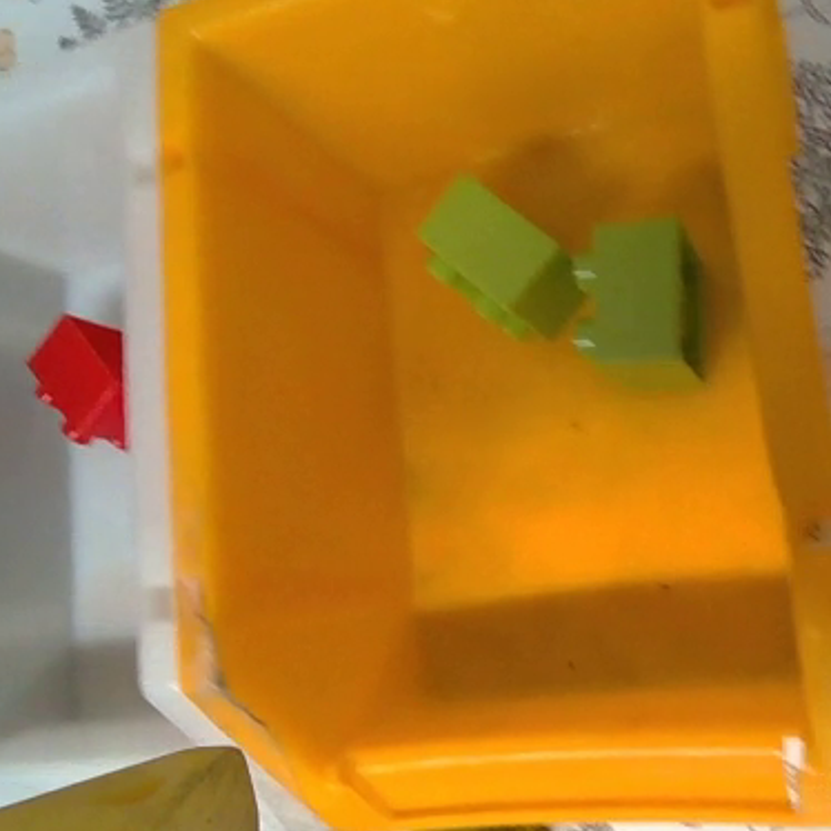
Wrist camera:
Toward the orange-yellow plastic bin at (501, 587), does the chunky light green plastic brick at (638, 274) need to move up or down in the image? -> Down.
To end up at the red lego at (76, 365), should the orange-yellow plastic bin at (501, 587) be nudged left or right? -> Left.
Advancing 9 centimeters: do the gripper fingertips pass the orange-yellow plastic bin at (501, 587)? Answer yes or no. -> No.
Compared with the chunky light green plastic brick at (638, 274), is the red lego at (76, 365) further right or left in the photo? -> Left.
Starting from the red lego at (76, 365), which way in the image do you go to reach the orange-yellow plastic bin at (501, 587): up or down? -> Down.
